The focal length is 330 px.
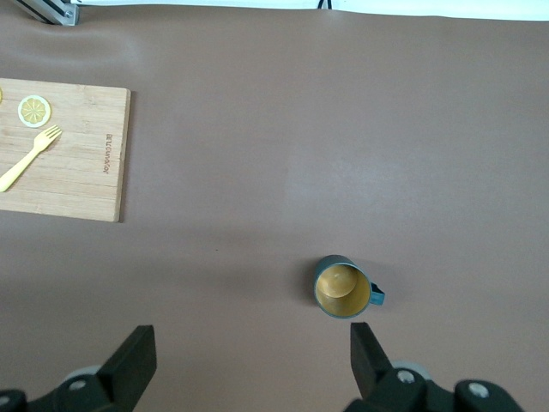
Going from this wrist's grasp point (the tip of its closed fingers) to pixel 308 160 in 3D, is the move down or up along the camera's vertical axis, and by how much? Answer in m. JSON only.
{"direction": "up", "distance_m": 0.140}

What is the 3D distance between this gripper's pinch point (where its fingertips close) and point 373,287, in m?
0.40

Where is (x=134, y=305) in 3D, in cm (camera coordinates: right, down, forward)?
(-25.9, 17.8, 60.1)

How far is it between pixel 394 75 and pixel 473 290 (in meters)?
0.39

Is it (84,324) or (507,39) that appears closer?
(507,39)

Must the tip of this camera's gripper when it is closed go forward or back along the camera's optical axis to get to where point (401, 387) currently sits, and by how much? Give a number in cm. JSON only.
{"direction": "back", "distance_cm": 6.4}

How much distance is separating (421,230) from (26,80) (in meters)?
0.75

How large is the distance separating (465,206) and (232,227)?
39.9 centimetres

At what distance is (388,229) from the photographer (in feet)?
1.86

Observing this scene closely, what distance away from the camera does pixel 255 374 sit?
0.58 meters

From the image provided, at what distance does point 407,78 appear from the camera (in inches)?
22.14

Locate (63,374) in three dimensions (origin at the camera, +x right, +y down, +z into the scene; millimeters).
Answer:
(-397, 311, 611)

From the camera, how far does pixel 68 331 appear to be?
24.04 inches

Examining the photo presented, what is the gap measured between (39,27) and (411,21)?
673 mm

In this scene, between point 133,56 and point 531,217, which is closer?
point 531,217

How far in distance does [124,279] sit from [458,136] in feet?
2.09

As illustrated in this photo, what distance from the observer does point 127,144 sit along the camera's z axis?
0.60 m

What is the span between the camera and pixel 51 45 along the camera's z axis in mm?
613

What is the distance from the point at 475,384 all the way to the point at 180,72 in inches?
24.49

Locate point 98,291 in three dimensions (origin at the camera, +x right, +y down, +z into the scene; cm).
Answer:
(-32.8, 15.5, 60.7)

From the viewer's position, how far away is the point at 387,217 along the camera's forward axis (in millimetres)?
567

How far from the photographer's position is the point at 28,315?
24.26 inches

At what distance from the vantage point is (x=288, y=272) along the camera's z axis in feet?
1.91

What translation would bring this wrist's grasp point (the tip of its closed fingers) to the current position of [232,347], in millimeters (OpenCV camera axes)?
(-67, 189, 424)
